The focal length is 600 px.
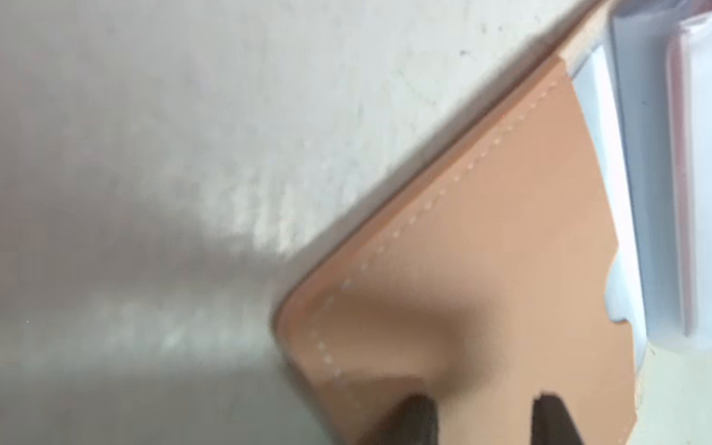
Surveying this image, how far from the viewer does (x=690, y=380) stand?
21.4 centimetres

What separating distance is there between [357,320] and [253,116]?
3.2 centimetres

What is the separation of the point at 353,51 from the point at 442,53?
0.61 inches

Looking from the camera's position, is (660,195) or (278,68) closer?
(278,68)

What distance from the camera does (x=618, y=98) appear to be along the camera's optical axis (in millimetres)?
108

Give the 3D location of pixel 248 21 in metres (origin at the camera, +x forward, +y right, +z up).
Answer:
(0.063, -0.011, 0.020)

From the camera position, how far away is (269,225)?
0.076 meters

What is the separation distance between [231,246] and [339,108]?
0.062 feet

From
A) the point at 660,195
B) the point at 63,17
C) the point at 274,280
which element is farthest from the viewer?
the point at 660,195

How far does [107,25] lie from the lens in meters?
0.056

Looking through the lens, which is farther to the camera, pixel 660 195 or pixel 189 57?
pixel 660 195

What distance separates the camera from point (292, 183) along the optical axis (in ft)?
0.247

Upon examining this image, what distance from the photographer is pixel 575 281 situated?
11.7 cm

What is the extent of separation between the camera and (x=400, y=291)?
90 millimetres

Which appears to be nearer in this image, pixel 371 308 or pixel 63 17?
pixel 63 17

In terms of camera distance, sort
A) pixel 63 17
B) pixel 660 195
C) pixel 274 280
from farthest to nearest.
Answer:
pixel 660 195, pixel 274 280, pixel 63 17

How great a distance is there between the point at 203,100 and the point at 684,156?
93 mm

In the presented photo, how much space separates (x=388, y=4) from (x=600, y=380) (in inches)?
4.00

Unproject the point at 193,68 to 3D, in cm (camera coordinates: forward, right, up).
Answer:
(6.2, -1.6, 1.5)

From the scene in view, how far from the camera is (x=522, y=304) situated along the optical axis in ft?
0.358

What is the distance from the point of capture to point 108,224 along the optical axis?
0.064 meters

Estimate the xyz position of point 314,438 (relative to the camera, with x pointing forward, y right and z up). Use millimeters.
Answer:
(94, -4, -27)

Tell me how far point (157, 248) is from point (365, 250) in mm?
27
